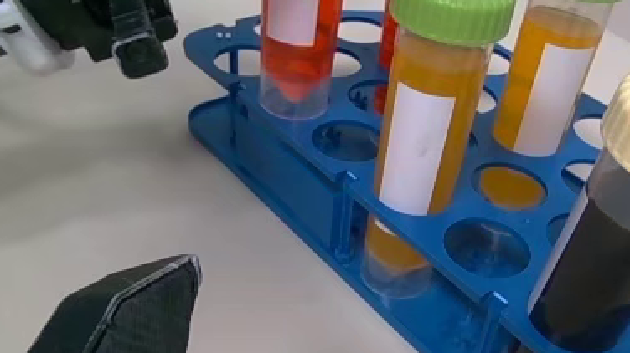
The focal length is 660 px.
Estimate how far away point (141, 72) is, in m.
0.185
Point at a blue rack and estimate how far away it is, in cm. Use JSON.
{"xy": [309, 169], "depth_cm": 24.7}
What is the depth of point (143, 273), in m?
0.085
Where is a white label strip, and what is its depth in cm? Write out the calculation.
Location: (419, 112)
Edges: (388, 145), (440, 157)
Apparent size = sqrt((440 - 388)**2 + (157 - 145)**2) = 53 px
Physical size ~ 1.7 cm
Distance from the camera = focal length * physical size / apparent size = 660 * 1.7 / 53 = 21.2 cm
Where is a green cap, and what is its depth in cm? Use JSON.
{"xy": [453, 2], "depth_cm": 17.3}
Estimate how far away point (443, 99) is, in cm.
19.3
